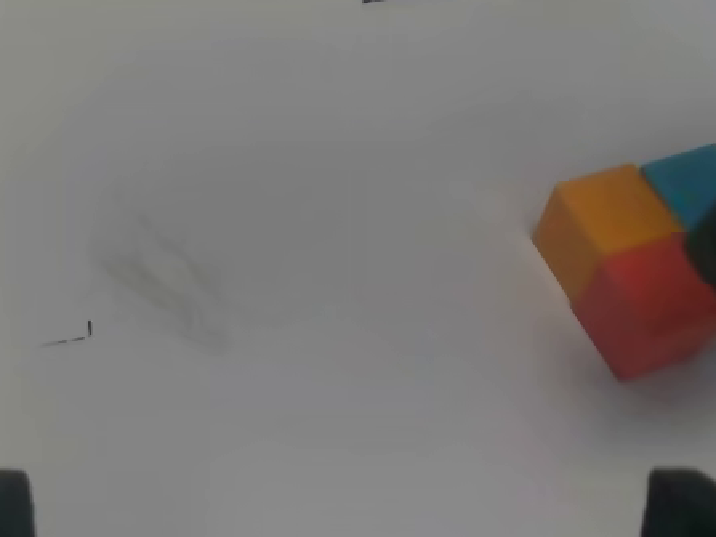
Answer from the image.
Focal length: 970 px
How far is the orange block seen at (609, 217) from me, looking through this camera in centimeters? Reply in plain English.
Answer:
The range from the camera to the orange block seen at (609, 217) is 39.2 centimeters.
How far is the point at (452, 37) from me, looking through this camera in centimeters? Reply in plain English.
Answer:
The range from the camera to the point at (452, 37) is 49.7 centimeters.
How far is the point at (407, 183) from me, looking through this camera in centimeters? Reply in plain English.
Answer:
The range from the camera to the point at (407, 183) is 44.1 centimeters.
